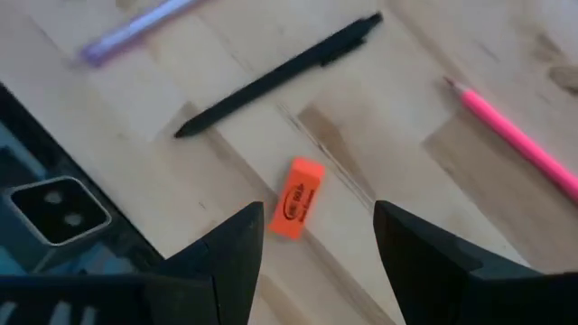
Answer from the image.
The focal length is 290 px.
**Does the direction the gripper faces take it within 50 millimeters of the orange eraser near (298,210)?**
Yes

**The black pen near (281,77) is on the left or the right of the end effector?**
Left

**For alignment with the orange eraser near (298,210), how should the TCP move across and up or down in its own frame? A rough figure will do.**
1 centimeter left, 4 centimeters down

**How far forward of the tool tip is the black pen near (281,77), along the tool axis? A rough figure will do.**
Approx. 9 centimeters

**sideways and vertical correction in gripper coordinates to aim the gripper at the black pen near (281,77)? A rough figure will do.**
2 centimeters left, then 4 centimeters up

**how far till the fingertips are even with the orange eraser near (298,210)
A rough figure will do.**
Approx. 7 centimeters

